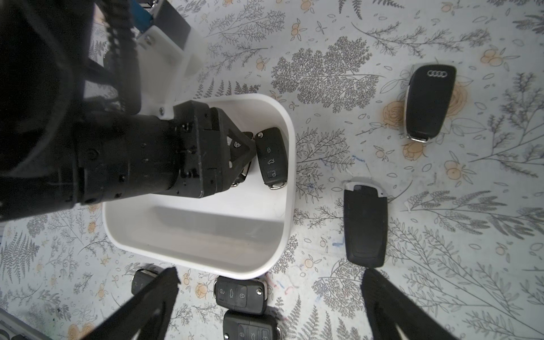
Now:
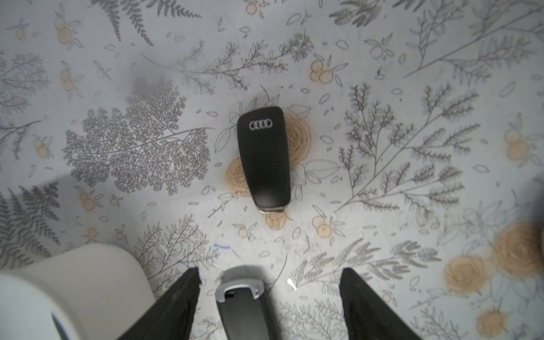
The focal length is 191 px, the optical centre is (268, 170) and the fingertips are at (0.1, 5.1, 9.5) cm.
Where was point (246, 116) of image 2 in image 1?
[426, 67]
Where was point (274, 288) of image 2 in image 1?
[390, 203]
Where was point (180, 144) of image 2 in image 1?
[355, 82]
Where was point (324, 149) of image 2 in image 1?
[475, 112]
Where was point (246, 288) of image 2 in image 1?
[374, 188]
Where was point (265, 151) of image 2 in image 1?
[431, 95]
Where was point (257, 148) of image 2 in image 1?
[426, 92]
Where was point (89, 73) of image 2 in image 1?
[311, 27]
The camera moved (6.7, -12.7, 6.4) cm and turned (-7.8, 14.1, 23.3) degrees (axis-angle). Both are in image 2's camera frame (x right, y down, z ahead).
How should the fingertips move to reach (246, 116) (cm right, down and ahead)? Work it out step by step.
Same point in image 1: (426, 67)
Lens distortion: small
With the camera's turn undone = (426, 67) rotated by (7.8, -14.1, -23.3) degrees = (318, 3)
Shift in y = 3 - 116 = -113 px
Pixels from centre = 3 - 170 = -167 px
Depth = (focal length · move down - pixels from centre · move ahead) / shift = (191 · (-12.7) - (-167) · 6.4) / (-113) = (-2425.7 - (-1068.8)) / (-113) = -1356.9 / (-113) = 12.0 cm
Right of the camera ≈ -1.4 cm
Down from the camera ≈ -3.1 cm
From the fingertips = (right, down, depth) - fingertips = (-1.4, -3.1, 12.0) - (0.1, 5.1, 9.5) = (-1.5, -8.2, 2.5) cm
Between the fingers? no
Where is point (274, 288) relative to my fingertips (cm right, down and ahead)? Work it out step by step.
Same point in image 1: (390, 203)
Lens distortion: small
With the camera's turn undone = (390, 203) rotated by (7.8, -14.1, -23.3) degrees = (331, 139)
Shift in y = 139 - 288 = -149 px
Pixels from centre = 139 - 170 = -31 px
Depth = (focal length · move down - pixels from centre · move ahead) / shift = (191 · (-12.7) - (-31) · 6.4) / (-149) = (-2425.7 - (-198.4)) / (-149) = -2227.3 / (-149) = 14.9 cm
Right of the camera ≈ 0.4 cm
Down from the camera ≈ 8.5 cm
From the fingertips = (right, down, depth) - fingertips = (0.4, 8.5, 14.9) - (0.1, 5.1, 9.5) = (0.3, 3.4, 5.4) cm
Between the fingers? no
